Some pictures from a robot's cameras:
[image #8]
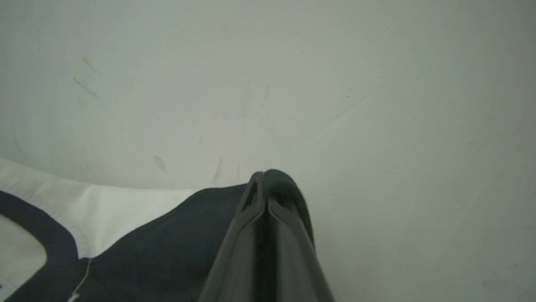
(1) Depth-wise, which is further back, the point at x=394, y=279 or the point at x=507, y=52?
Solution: The point at x=394, y=279
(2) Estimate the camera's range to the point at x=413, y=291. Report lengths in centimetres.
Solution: Approximately 20.4 centimeters
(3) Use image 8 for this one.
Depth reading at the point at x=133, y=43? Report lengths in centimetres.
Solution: Approximately 17.2 centimeters
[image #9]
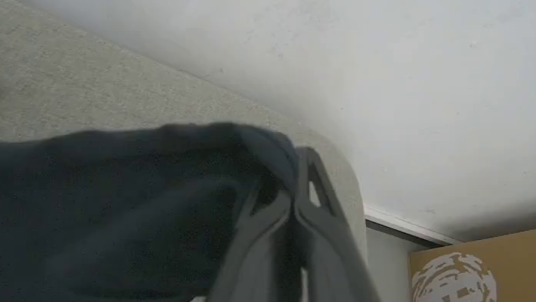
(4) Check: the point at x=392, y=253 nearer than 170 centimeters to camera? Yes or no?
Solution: Yes
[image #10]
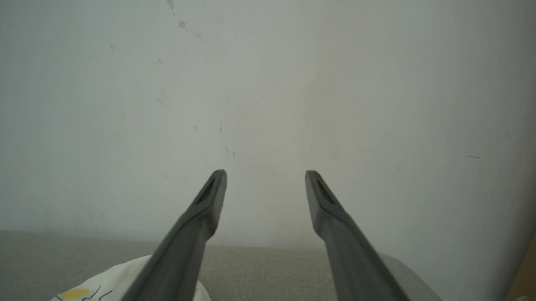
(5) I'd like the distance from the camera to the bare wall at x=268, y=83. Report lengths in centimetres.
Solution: Approximately 48.8 centimeters
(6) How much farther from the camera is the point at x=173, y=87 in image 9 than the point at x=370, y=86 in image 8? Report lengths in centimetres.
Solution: 17.3 centimeters
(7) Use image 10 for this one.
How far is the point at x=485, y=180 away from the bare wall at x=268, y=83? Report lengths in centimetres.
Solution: Approximately 61.6 centimeters
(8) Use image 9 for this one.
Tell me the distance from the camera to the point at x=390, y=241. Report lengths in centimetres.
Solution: Approximately 81.8 centimeters
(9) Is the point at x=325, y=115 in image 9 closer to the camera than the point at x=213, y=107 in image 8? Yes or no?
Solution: No
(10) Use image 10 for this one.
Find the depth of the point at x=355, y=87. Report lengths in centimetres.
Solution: Approximately 48.3 centimeters
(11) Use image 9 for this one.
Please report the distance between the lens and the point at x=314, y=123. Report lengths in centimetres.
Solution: Approximately 51.3 centimeters
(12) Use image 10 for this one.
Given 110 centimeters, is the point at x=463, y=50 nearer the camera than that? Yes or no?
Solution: Yes
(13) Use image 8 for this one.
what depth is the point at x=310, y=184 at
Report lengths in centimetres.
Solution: Approximately 18.6 centimeters
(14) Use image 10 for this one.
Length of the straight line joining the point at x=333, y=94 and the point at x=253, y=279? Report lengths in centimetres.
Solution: Approximately 42.0 centimeters
